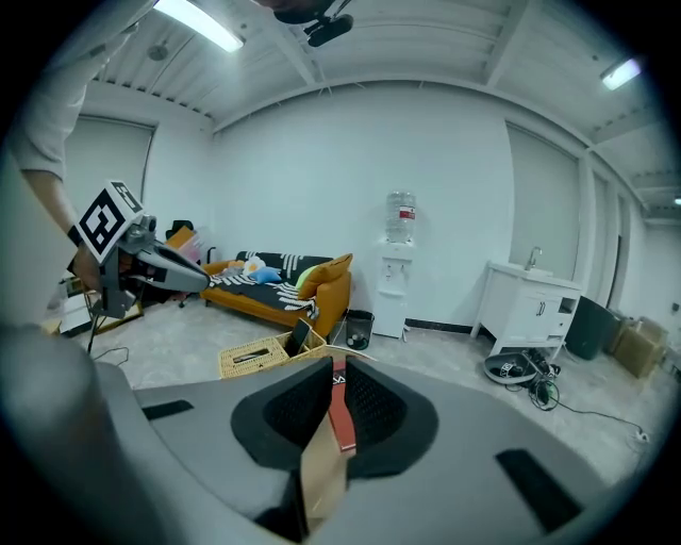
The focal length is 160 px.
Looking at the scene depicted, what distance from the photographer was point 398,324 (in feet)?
4.624

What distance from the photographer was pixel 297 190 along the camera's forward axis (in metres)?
1.692

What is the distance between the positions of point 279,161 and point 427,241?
1.954 metres

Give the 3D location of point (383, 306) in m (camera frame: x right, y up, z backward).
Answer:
(0.385, -0.283, -1.412)

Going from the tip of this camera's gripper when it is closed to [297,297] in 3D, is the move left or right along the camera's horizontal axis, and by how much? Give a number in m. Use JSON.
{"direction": "left", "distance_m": 0.344}

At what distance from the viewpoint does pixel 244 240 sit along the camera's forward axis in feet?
6.694

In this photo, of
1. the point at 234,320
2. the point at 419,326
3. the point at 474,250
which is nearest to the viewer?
the point at 474,250

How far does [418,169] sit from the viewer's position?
1329 millimetres

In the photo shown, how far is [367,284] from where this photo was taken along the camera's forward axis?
67.19 inches

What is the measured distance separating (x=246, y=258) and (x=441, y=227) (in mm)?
2358

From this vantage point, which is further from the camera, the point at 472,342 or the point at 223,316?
the point at 223,316

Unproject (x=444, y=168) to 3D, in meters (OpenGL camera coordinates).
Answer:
(1.021, 1.053, -1.257)

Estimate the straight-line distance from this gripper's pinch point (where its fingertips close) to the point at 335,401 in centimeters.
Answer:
36.6

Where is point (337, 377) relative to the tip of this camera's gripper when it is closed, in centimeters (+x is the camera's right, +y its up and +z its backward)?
(-0.2, -24.0, -30.6)

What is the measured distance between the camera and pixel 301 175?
1640 millimetres

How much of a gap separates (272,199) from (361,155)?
115.5 centimetres

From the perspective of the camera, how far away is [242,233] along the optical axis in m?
2.030

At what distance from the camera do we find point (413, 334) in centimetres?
153.2

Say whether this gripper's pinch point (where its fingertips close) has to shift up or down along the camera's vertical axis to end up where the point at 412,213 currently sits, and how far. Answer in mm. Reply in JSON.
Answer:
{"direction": "up", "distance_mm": 573}

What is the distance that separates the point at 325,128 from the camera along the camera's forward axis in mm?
1450

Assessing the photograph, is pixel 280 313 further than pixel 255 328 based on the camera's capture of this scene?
No

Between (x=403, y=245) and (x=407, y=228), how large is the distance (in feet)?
0.529

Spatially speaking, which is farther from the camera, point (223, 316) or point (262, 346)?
point (223, 316)

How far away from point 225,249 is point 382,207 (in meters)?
2.358

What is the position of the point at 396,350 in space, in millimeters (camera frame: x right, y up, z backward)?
(483, -665, -1287)

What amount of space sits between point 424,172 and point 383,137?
0.561 metres

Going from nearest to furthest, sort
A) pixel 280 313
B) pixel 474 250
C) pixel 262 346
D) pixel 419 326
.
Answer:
pixel 262 346
pixel 280 313
pixel 474 250
pixel 419 326
